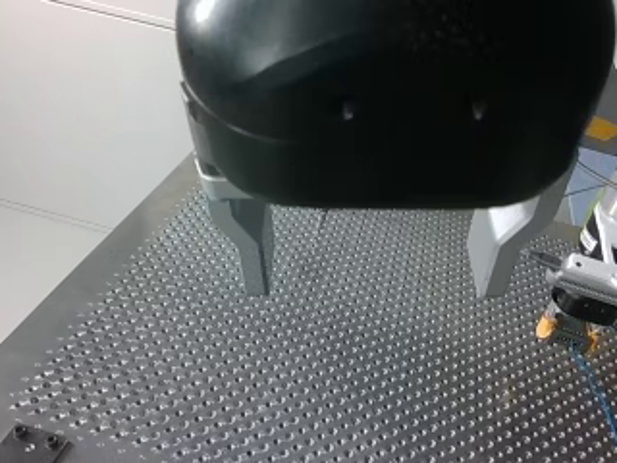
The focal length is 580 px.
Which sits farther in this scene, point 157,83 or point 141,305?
point 157,83

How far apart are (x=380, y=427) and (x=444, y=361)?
0.137m

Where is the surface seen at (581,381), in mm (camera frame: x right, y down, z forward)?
(332, 182, 698)

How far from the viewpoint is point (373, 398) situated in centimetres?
62.6

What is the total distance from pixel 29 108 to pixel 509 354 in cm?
160.2

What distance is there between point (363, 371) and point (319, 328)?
0.262ft

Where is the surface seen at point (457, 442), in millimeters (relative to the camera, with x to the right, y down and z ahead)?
(154, 218, 593)

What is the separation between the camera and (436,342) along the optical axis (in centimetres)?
71.7

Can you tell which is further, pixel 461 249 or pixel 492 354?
pixel 461 249

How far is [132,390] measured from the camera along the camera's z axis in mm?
589

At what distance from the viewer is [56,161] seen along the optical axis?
6.126 ft

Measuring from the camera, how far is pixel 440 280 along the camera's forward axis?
32.58 inches

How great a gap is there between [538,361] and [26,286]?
150.8 centimetres

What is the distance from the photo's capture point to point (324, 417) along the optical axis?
595 millimetres

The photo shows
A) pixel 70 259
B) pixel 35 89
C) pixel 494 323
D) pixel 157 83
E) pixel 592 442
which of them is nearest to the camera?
pixel 592 442

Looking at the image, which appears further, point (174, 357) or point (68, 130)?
point (68, 130)

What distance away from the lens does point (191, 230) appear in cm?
83.3

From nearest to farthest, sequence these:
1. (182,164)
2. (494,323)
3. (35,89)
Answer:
(494,323) → (182,164) → (35,89)

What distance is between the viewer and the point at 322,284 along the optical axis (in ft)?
2.549

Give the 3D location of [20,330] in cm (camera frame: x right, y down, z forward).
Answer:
(-30.3, 10.5, 63.0)

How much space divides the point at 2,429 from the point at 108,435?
9.1 cm

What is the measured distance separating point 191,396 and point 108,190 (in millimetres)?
1408

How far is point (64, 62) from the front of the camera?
1679mm
